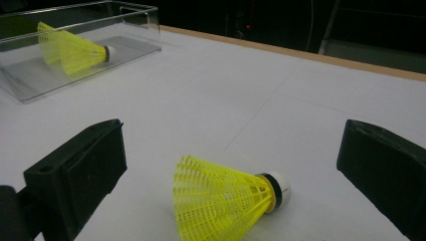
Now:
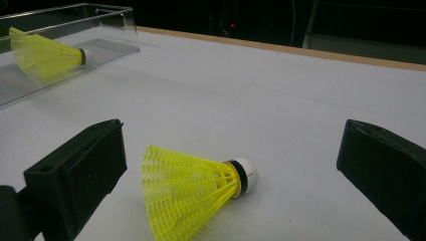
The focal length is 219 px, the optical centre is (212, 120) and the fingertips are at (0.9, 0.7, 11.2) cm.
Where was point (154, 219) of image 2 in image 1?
[183, 229]
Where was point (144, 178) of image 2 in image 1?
[175, 186]
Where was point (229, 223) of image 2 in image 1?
[260, 238]
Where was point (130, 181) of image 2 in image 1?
[158, 187]
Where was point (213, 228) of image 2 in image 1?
out of view
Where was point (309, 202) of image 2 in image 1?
[343, 222]
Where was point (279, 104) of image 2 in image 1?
[306, 115]
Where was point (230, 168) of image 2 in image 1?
[265, 182]
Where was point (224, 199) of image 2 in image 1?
[259, 214]
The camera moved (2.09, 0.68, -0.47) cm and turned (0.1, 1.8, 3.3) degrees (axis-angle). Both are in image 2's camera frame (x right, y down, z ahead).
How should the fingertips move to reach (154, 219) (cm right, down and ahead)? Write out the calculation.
Same point in image 1: (183, 229)
Lens distortion: small
Without the rotation = (183, 229) rotated by (-0.1, -1.8, -3.3) degrees = (182, 232)
Disparity in x = 182 - 154 = 28 px
Pixels from centre = 182 - 212 = -30 px
Depth = (focal length · move right - pixels from centre · move ahead) / disparity = (219 · 2.09 - (-30) · (-0.47)) / 28 = (457.71 - 14.1) / 28 = 443.61 / 28 = 15.8 cm
Right of the camera = (x - centre x) · depth / focal length = (154 - 212) · 15.8 / 219 = -4.2 cm
Down from the camera = (y - centre y) · depth / focal length = (219 - 120) · 15.8 / 219 = 7.1 cm
Offset = (right, down, depth) - fingertips = (-4.2, 7.1, 15.8) - (0.9, 0.7, 11.2) = (-5.1, 6.4, 4.6) cm
Between the fingers? no
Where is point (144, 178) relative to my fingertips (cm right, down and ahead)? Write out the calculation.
Same point in image 1: (175, 186)
Lens distortion: small
Without the rotation = (175, 186) rotated by (-0.1, -1.8, -3.3) degrees = (172, 189)
Disparity in x = 172 - 144 = 28 px
Pixels from centre = 172 - 212 = -40 px
Depth = (focal length · move right - pixels from centre · move ahead) / disparity = (219 · 2.09 - (-40) · (-0.47)) / 28 = (457.71 - 18.8) / 28 = 438.91 / 28 = 15.7 cm
Right of the camera = (x - centre x) · depth / focal length = (144 - 212) · 15.7 / 219 = -4.9 cm
Down from the camera = (y - centre y) · depth / focal length = (178 - 120) · 15.7 / 219 = 4.2 cm
Offset = (right, down, depth) - fingertips = (-4.9, 4.2, 15.7) - (0.9, 0.7, 11.2) = (-5.8, 3.5, 4.5) cm
Between the fingers? no
